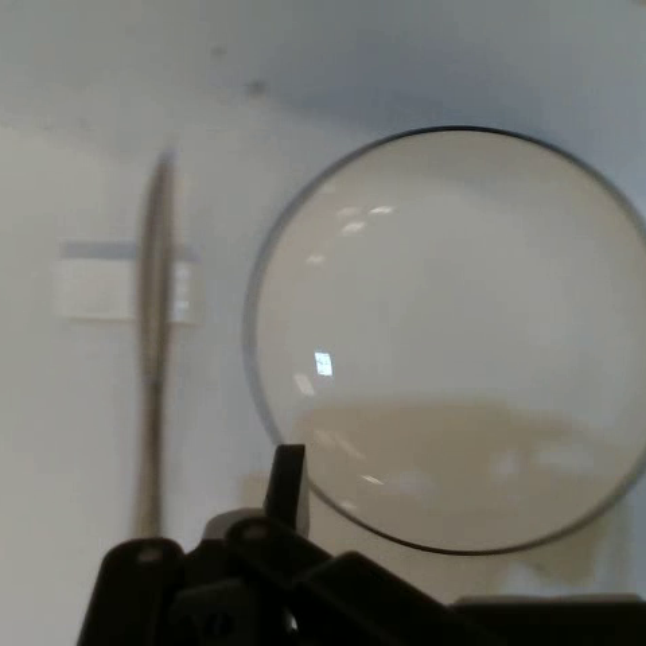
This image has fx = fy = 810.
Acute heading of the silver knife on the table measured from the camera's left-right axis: 90 deg
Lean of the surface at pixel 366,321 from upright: 87 deg
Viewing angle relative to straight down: 15 deg
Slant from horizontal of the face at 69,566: 0 deg
